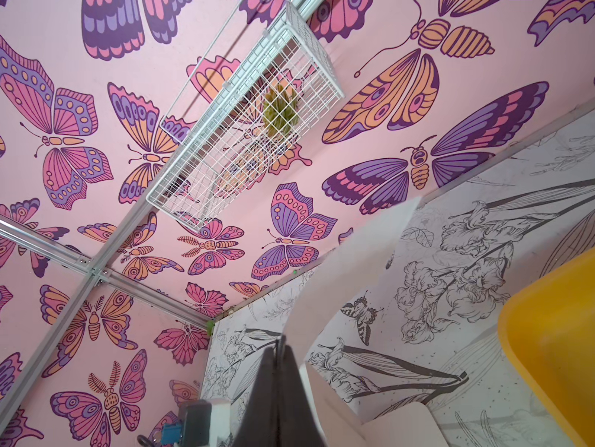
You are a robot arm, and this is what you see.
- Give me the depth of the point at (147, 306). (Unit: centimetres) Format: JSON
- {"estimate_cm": 77.1}
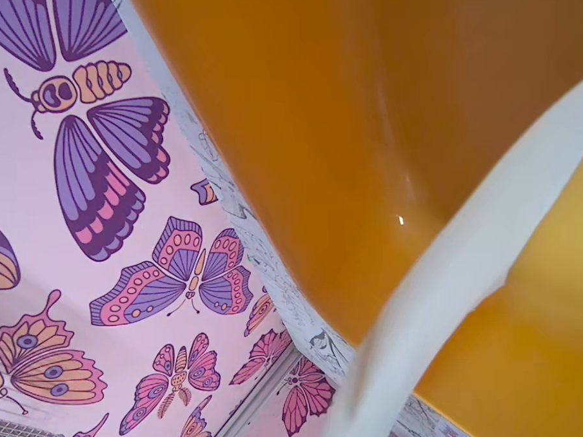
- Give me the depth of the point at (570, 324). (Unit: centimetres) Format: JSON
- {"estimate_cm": 20.4}
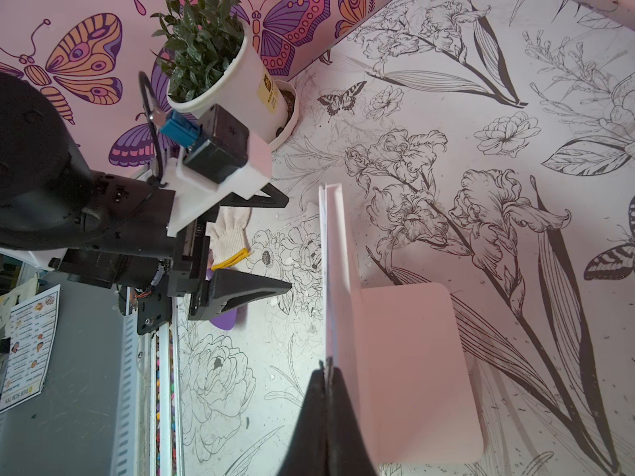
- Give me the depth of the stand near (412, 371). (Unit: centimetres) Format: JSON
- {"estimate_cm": 26.9}
